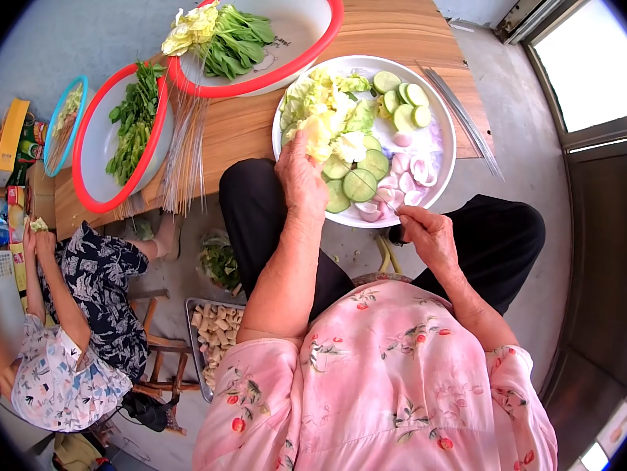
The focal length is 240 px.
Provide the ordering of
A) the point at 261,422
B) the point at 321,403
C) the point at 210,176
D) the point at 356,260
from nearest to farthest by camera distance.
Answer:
1. the point at 261,422
2. the point at 321,403
3. the point at 210,176
4. the point at 356,260

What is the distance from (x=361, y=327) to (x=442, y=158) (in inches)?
14.10

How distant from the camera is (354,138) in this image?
1.342ft

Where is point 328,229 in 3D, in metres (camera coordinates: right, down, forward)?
(0.049, -0.020, 0.762)

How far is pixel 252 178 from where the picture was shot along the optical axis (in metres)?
0.331

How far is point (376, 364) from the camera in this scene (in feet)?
0.743

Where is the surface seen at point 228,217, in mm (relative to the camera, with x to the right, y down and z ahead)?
(-123, -26, 334)

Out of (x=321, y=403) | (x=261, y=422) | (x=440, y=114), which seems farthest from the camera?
(x=440, y=114)

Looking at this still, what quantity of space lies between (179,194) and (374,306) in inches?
18.45

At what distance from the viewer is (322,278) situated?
37.9cm

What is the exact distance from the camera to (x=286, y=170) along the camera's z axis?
12.68 inches

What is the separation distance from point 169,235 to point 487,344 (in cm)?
95.4

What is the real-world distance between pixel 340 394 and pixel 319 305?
0.174 m

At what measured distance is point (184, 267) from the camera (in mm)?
830

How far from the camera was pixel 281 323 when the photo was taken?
0.972 ft

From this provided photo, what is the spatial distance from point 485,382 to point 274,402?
0.700ft

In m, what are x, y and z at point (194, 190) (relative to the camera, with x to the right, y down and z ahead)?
(-0.263, -0.099, 0.482)

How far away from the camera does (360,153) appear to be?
41.1cm

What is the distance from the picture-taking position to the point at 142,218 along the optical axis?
2.726 ft

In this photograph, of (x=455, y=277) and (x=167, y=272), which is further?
(x=167, y=272)

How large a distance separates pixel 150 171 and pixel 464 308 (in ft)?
2.122

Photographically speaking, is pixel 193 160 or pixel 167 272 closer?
pixel 193 160

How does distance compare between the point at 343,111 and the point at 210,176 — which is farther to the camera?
the point at 210,176
